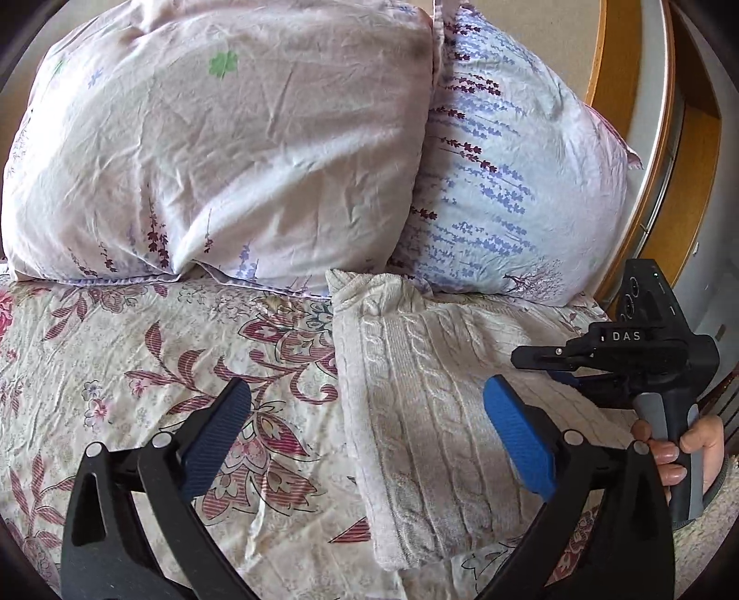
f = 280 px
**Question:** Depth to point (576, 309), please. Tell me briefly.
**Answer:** 45.4 centimetres from the camera.

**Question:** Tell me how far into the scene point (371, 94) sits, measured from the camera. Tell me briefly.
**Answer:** Estimated at 18.7 centimetres.

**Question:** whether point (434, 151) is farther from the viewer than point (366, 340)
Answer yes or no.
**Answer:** yes

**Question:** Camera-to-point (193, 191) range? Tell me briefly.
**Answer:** 17.5 centimetres, roughly.

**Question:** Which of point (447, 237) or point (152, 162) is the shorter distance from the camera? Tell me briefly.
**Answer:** Pretty sure it's point (152, 162).

